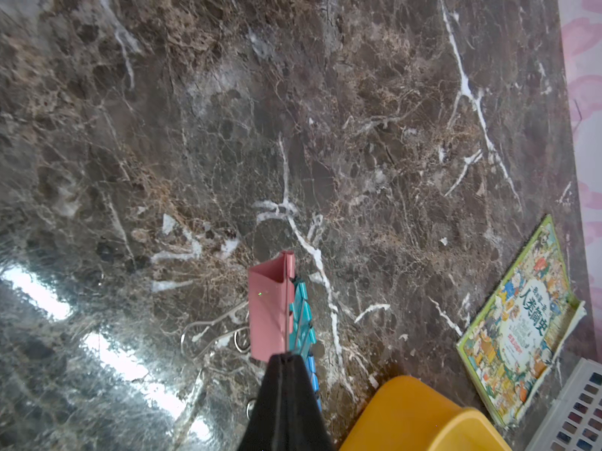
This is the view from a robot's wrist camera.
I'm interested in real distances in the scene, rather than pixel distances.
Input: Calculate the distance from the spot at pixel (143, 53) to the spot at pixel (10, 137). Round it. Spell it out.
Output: Seven centimetres.
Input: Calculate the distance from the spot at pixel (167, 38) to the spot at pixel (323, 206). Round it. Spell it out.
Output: Fourteen centimetres.
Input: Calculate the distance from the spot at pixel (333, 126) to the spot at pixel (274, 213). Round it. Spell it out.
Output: Eight centimetres.
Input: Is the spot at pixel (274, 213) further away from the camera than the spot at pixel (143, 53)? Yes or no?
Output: Yes.
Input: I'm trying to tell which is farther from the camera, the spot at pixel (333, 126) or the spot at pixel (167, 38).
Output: The spot at pixel (333, 126).
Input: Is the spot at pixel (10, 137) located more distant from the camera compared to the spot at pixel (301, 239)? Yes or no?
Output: No.
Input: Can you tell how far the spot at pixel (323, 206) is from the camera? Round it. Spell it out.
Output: Twenty centimetres.
